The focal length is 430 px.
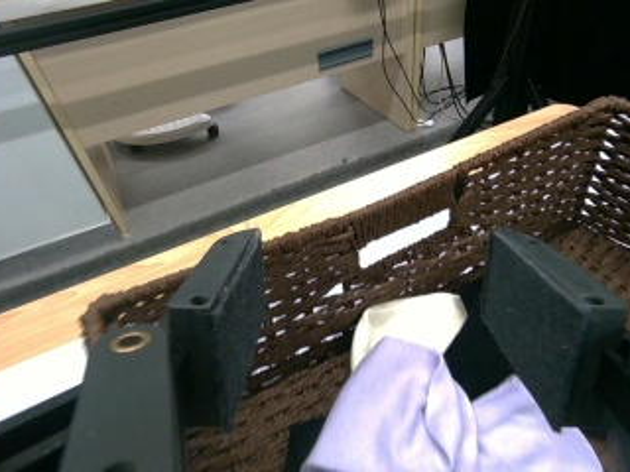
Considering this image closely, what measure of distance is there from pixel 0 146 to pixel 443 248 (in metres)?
1.346

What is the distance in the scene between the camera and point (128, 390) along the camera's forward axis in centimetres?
5.7

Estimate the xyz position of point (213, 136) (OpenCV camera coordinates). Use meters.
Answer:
(-0.471, -0.464, 2.000)

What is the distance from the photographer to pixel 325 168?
5.579 feet

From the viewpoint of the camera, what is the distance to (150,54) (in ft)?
4.126

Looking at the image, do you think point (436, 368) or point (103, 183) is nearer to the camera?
point (436, 368)

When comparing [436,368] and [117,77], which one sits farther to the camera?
[117,77]

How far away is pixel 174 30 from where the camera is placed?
124.8 cm

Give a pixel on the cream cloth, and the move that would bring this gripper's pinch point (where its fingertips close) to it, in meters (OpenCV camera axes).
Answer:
(404,325), offset (0.049, 0.056, 0.185)

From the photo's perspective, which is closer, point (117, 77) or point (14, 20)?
point (14, 20)

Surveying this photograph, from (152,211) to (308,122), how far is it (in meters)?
0.826

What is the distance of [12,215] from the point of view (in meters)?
1.330

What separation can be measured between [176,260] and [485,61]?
1.487m

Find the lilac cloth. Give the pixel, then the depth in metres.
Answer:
(424, 413), 0.231 metres

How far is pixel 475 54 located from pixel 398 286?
1.495 meters

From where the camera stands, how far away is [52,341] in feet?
1.225

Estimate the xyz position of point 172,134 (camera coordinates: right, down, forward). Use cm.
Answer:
(-60.8, -43.3, 183.4)

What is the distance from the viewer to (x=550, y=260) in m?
0.084

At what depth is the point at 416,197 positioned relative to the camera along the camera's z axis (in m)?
0.274
